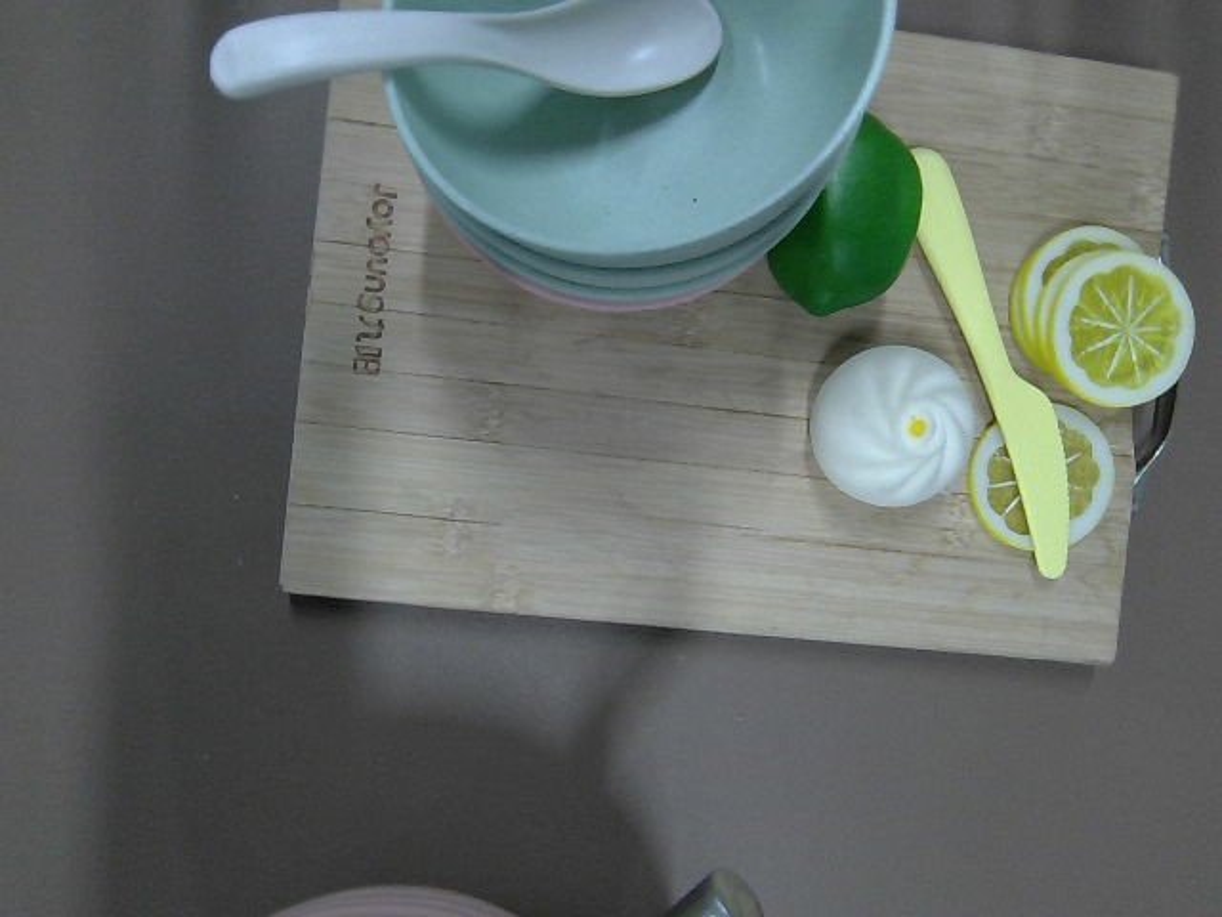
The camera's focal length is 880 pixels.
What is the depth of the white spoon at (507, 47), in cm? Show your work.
Physical size ~ 14.6 cm
Edges: (212, 49), (718, 47)
Size in the image = sqrt((718 - 212)**2 + (49 - 47)**2) = 506 px
Distance from the camera = focal length * physical size / size in the image = 880 * 14.6 / 506 = 25.4 cm
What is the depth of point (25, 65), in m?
0.329
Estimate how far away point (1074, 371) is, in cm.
34.0
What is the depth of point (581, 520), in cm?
33.9
